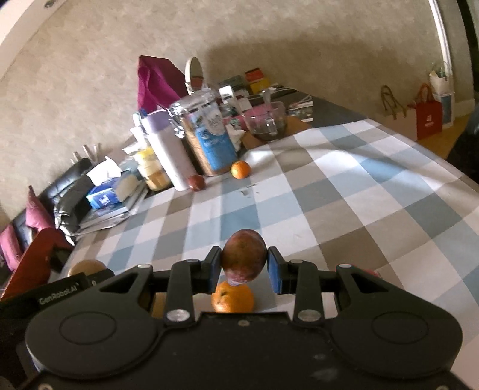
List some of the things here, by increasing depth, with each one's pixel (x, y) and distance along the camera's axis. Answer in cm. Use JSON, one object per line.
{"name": "orange fruit", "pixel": [226, 298], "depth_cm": 19.6}
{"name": "clear plastic jar", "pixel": [198, 114], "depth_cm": 42.1}
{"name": "orange fruit", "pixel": [240, 169], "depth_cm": 43.6}
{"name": "glass pitcher", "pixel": [266, 122], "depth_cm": 44.6}
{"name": "white bottle", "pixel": [169, 149], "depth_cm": 45.6}
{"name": "clear plastic jar", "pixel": [149, 167], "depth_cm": 52.5}
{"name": "blue tissue box", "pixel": [115, 190], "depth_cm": 53.3}
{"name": "round mirror", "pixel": [194, 78], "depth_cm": 72.8}
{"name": "magenta bag", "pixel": [161, 83], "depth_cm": 79.1}
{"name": "beige paper bag", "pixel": [401, 120], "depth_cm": 141.8}

